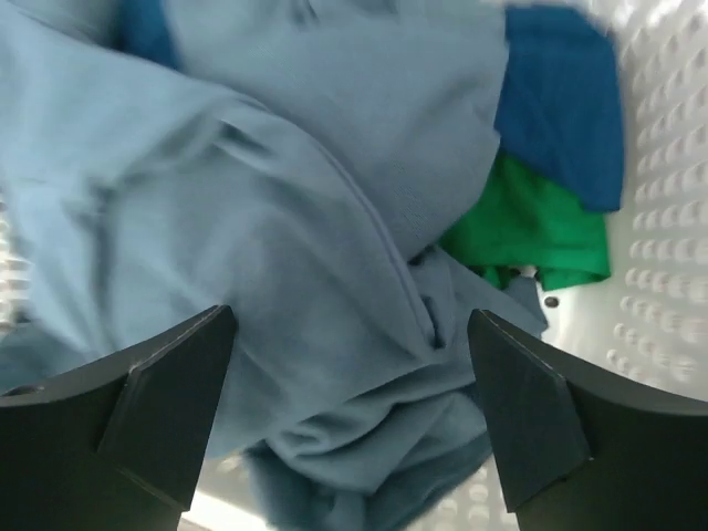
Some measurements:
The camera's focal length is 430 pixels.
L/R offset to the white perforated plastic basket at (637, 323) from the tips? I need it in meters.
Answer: 0.12m to the right
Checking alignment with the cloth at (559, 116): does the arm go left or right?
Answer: right
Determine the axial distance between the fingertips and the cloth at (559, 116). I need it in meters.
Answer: about 0.08m
